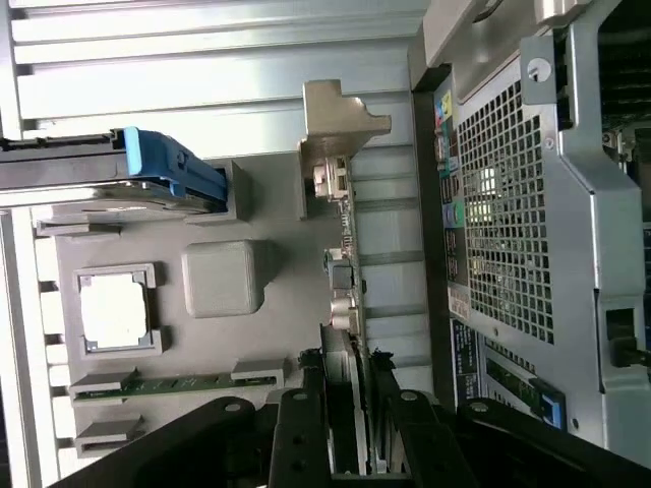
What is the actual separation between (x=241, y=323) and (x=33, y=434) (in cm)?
18.2

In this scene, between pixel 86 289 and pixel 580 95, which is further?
pixel 86 289

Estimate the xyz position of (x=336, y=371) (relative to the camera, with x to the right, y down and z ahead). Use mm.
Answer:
(4, 42, 137)

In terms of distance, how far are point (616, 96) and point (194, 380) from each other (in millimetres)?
355

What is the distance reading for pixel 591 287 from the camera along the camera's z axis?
13.0 cm

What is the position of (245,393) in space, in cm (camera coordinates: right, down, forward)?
(-5.4, 9.9, 27.1)

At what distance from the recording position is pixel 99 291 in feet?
0.890

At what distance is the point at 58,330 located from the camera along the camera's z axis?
0.966 ft

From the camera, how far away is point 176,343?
0.941ft

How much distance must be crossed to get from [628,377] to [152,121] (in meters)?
0.307

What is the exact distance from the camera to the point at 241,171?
0.264 m

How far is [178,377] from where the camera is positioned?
28.7cm

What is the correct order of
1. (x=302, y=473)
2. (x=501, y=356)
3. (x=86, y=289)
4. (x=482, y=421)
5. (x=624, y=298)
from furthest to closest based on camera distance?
(x=86, y=289), (x=501, y=356), (x=624, y=298), (x=482, y=421), (x=302, y=473)

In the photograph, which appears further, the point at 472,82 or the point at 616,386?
the point at 472,82

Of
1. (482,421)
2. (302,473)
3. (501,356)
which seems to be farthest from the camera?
(501,356)

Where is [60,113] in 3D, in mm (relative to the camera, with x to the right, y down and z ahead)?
(-193, -99, 290)

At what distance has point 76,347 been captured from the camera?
284 millimetres

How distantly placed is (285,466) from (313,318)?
21.4cm

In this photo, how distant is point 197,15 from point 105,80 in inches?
3.23

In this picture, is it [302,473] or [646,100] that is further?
[646,100]

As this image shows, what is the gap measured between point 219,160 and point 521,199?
173 mm

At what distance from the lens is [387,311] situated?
295mm

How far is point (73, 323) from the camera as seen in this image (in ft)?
0.928
